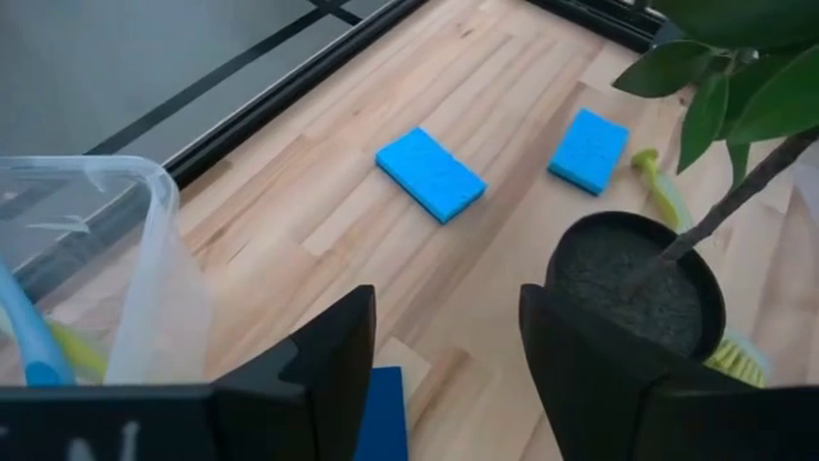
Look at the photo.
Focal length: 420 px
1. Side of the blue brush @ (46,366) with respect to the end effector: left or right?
left
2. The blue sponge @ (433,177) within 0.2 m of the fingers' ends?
no
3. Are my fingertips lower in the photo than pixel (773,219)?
yes
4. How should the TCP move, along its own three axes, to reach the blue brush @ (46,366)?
0.225 m to the left, 0.099 m down, 0.102 m forward
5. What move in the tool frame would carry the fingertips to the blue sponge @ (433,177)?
0.009 m to the right, 0.034 m down, 0.319 m forward
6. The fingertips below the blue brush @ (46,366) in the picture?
no
